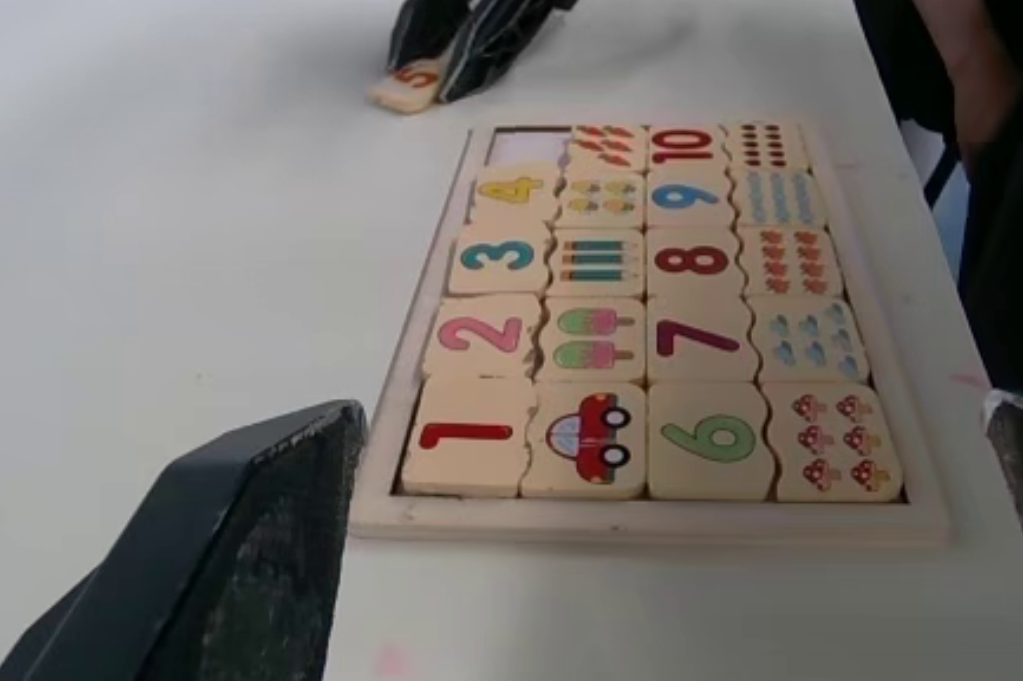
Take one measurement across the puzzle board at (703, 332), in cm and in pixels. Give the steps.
True size ≈ 13.4 cm
Opposite edges: (405, 332), (887, 332)
Size in the image = 887 − 405 = 482 px
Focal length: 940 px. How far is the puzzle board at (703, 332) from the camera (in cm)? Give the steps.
Depth = focal length × true size ÷ size in the image = 940 × 13.4 ÷ 482 = 26.1 cm
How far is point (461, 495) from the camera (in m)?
0.215
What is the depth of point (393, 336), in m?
0.261
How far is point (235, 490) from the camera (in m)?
0.070
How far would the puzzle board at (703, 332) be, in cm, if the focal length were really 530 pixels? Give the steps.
Depth = focal length × true size ÷ size in the image = 530 × 13.4 ÷ 482 = 14.7 cm
